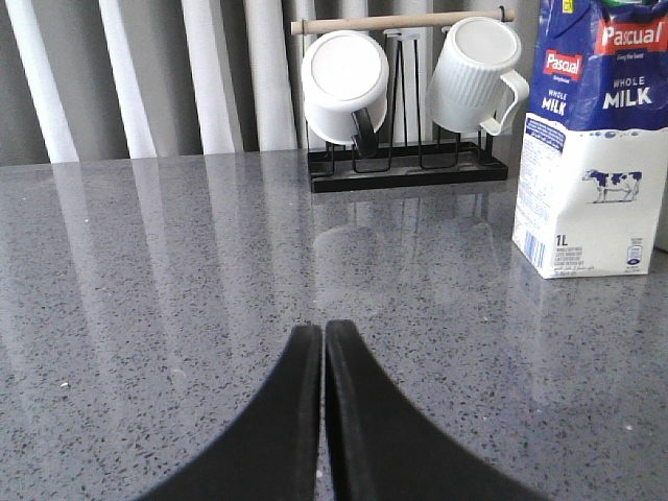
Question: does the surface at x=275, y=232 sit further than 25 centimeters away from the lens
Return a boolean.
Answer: true

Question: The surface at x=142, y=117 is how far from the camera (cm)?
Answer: 72.8

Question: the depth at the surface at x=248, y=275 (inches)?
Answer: 15.8

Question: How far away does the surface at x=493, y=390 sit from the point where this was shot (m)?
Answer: 0.270

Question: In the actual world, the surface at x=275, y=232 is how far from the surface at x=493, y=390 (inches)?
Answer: 10.3

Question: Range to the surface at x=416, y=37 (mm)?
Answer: 527

